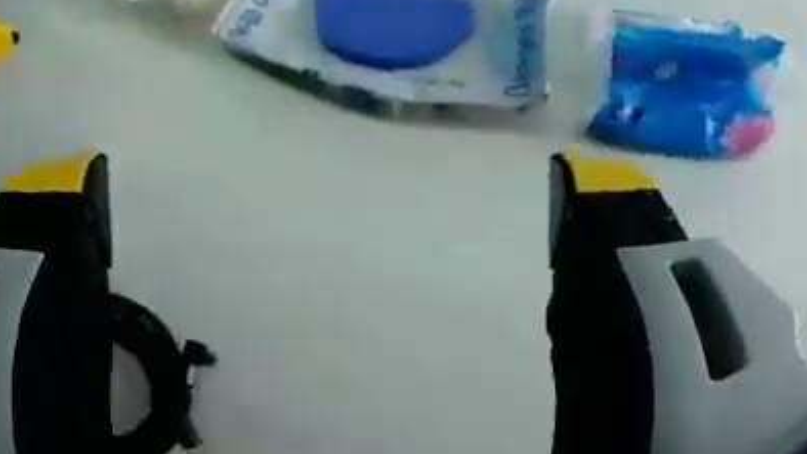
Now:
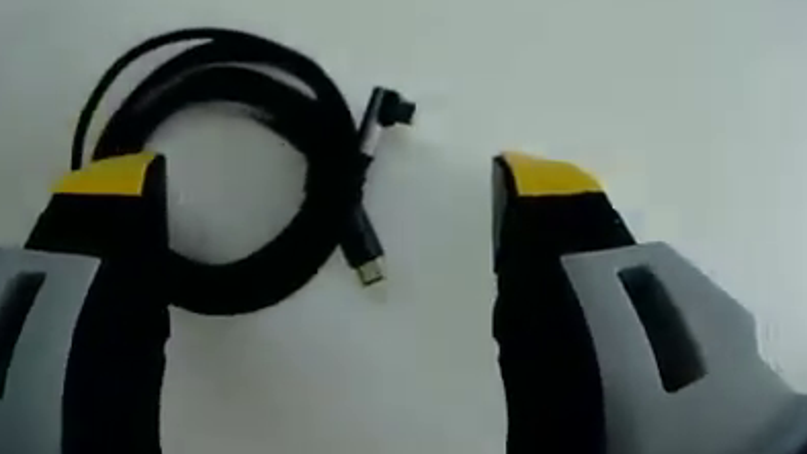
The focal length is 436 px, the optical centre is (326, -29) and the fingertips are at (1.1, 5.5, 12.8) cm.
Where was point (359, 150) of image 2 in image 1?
[185, 380]
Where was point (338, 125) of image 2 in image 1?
[170, 359]
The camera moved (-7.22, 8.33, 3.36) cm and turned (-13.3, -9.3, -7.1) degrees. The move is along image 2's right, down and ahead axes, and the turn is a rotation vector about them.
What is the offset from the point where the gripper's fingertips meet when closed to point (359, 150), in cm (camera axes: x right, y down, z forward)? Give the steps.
Match in image 1: (185, 380)
Lens distortion: too large to triangulate
Depth by eye ≈ 12.6 cm
Right of the camera ≈ 1.0 cm
Down from the camera ≈ 5.5 cm
Offset = (right, down, depth) − fingertips = (1.0, 5.5, 12.6) − (1.1, 5.5, 12.8) = (-0.1, 0.0, -0.2) cm
Between the fingers? yes
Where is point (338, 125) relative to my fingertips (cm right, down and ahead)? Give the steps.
Match in image 1: (170, 359)
Lens distortion: too large to triangulate
Depth by eye ≈ 13.4 cm
Right of the camera ≈ 0.4 cm
Down from the camera ≈ 5.0 cm
Offset = (right, down, depth) − fingertips = (0.4, 5.0, 13.4) − (1.1, 5.5, 12.8) = (-0.7, -0.5, 0.6) cm
Between the fingers? maybe
